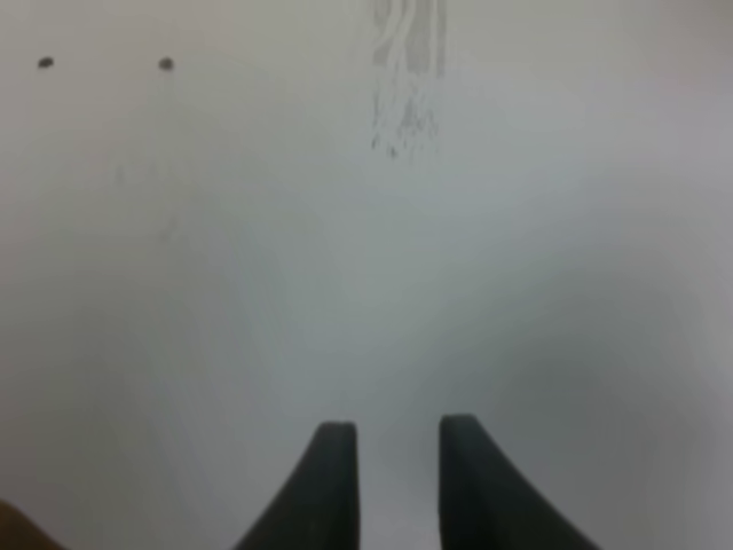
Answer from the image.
<question>The point at (x=661, y=406) or the point at (x=460, y=67): which one is nearer the camera? Tell me briefly.</question>
<answer>Closer: the point at (x=661, y=406)</answer>
<question>The point at (x=380, y=512) or the point at (x=709, y=186): which one is nearer the camera? Tell me briefly.</question>
<answer>Closer: the point at (x=380, y=512)</answer>
<question>The point at (x=644, y=494) or the point at (x=669, y=235): which one is nearer the camera? Tell me briefly.</question>
<answer>Closer: the point at (x=644, y=494)</answer>
<question>In three-dimensional space, how far apart are the point at (x=661, y=406) and the point at (x=664, y=509)? Tell me briefly.</question>
<answer>Estimated: 0.045 m.</answer>
<question>Given 0.5 m, is the point at (x=664, y=509) nearer the camera than that? Answer yes or no.</question>
<answer>Yes</answer>
